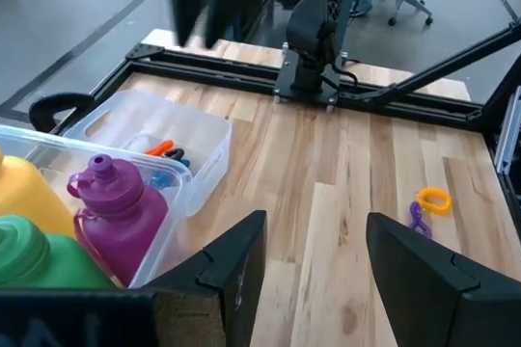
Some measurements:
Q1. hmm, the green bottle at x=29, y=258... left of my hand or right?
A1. Left, I think.

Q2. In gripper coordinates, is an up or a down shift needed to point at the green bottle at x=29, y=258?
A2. Shift down.

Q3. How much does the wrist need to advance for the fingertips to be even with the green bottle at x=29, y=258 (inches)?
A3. I'd say 3.2 in.

